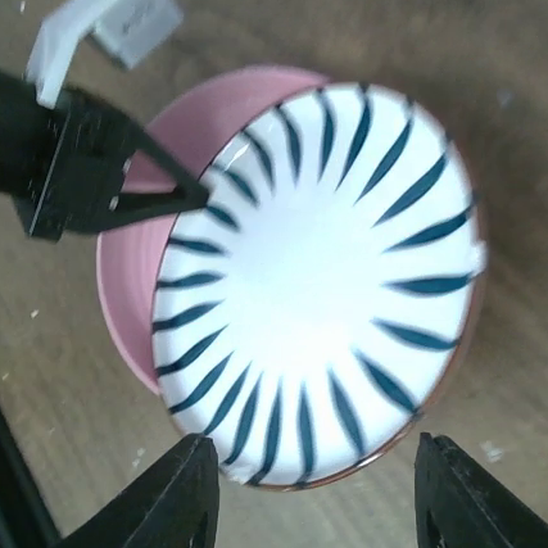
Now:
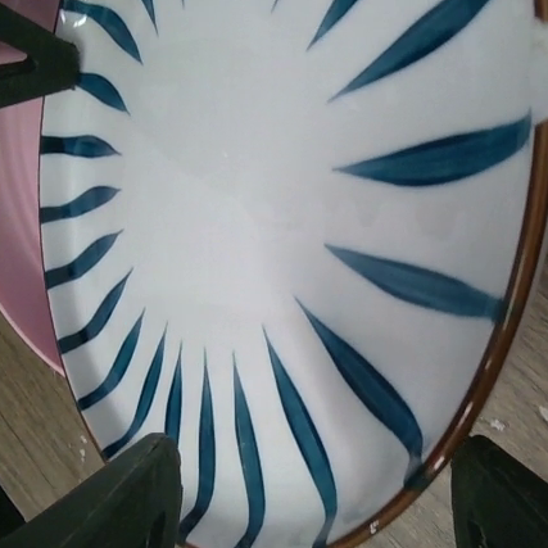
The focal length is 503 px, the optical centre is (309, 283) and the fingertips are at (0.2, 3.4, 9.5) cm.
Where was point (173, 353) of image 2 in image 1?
[253, 380]
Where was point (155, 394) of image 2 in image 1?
[233, 405]
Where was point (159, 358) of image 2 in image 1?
[240, 383]
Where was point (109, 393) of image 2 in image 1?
[193, 404]
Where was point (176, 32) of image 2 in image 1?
[287, 200]
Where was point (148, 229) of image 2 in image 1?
[237, 307]
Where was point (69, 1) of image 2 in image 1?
[215, 165]
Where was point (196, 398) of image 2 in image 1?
[269, 405]
